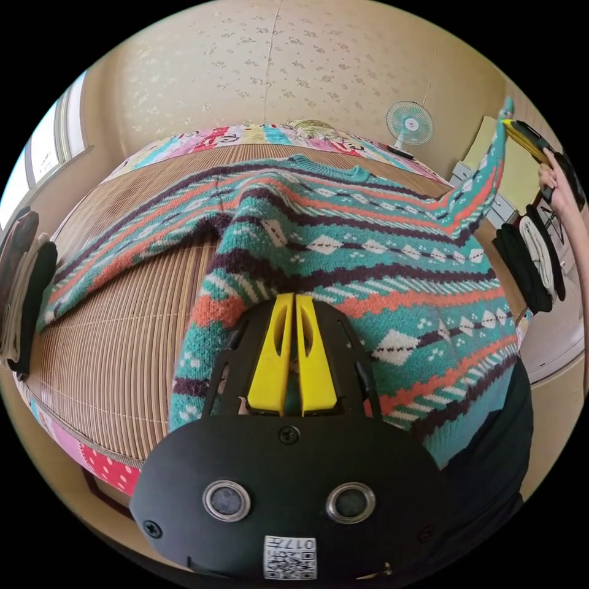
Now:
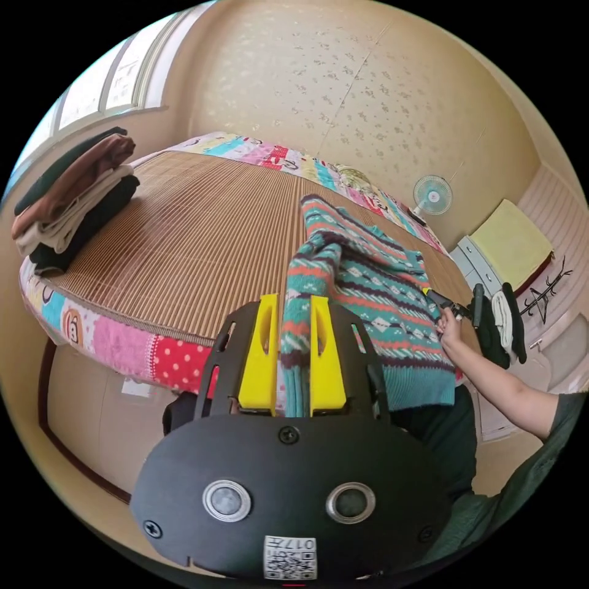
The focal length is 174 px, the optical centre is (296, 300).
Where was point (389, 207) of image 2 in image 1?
[365, 147]
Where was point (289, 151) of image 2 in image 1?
[231, 128]
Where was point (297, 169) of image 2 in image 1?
[238, 139]
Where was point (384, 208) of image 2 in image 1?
[360, 148]
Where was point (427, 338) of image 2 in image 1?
[482, 322]
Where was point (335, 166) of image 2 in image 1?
[288, 124]
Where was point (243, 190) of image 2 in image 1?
[158, 189]
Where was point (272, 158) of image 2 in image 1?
[207, 140]
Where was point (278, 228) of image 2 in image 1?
hidden
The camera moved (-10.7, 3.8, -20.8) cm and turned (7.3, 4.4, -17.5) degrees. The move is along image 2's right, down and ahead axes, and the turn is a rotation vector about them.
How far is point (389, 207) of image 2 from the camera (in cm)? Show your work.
In image 1: (365, 147)
Lens distortion: too large to triangulate
Estimated depth ≈ 119.6 cm
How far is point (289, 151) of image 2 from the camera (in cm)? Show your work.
In image 1: (231, 128)
Lens distortion: too large to triangulate
Estimated depth ≈ 117.8 cm
